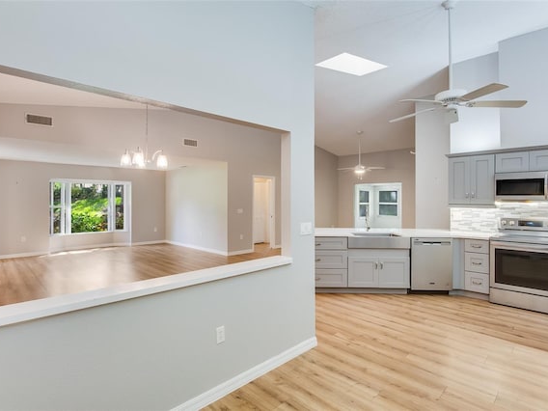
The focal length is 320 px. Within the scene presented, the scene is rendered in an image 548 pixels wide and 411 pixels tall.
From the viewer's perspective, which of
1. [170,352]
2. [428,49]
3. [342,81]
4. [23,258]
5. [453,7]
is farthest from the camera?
[23,258]

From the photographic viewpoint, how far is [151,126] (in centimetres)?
628

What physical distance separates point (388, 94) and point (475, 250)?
323cm

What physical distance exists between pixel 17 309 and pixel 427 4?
434cm

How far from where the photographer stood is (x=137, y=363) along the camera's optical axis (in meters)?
1.83

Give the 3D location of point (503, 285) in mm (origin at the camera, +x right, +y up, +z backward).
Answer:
(2935, -1022, -4208)

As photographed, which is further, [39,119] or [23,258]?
[23,258]

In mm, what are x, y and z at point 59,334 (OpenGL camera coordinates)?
(-1049, -629, -1528)

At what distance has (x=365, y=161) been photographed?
384 inches

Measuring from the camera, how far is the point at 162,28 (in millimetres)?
1933

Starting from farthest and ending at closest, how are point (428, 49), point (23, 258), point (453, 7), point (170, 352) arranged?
point (23, 258) → point (428, 49) → point (453, 7) → point (170, 352)

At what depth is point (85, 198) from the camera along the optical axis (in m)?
9.01

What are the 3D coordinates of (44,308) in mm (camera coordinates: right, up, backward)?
(-1075, -482, -1464)

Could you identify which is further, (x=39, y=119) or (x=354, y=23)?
(x=39, y=119)

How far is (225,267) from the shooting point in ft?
7.88

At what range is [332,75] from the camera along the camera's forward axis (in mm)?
5435

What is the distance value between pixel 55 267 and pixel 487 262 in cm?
757

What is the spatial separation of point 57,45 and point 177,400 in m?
2.13

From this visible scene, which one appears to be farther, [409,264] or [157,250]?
[157,250]

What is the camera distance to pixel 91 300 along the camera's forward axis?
5.29 feet

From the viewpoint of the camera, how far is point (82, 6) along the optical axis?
159 centimetres

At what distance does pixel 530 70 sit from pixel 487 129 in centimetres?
86

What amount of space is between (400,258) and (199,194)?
5.76 metres
